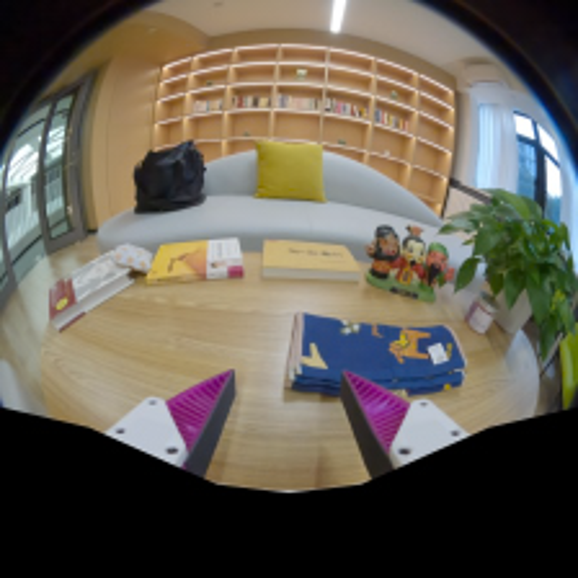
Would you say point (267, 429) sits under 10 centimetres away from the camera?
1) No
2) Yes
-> 1)
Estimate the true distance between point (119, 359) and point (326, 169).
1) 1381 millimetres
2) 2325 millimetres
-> 1)
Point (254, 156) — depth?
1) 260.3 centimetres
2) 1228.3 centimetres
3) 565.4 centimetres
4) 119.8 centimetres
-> 4)
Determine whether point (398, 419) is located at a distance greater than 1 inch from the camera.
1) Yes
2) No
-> 1)
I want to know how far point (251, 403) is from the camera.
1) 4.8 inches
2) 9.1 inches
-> 2)
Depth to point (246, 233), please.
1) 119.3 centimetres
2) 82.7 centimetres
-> 2)
